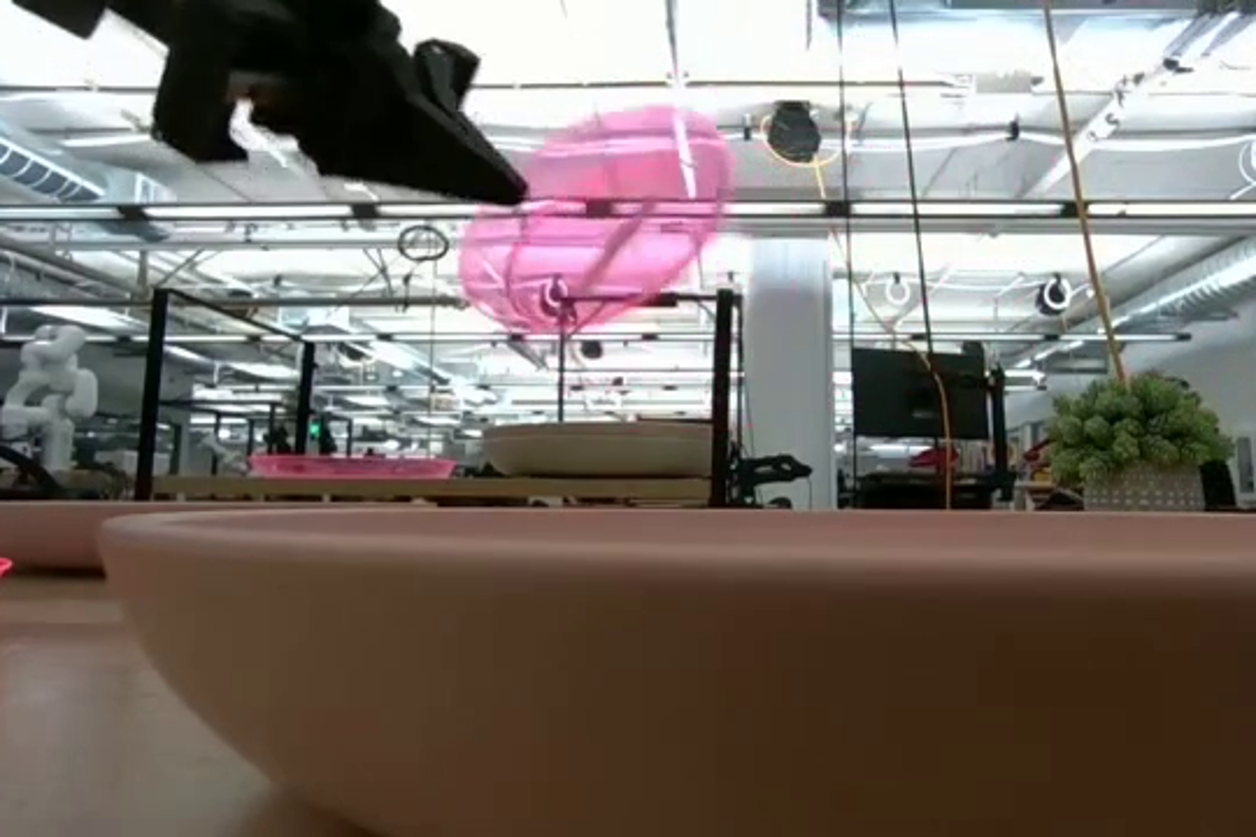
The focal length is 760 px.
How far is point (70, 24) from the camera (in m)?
0.326
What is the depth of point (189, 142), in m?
0.248
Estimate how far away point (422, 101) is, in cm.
31.3
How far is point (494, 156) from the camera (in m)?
0.329
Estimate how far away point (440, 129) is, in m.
0.312
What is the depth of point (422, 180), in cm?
32.0
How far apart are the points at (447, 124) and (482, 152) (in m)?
0.017
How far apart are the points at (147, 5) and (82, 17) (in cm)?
5.4
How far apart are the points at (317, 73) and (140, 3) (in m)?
0.087
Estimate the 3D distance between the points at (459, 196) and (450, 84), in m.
0.058
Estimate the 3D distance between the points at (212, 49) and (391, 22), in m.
0.121
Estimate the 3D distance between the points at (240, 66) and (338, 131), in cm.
4.3
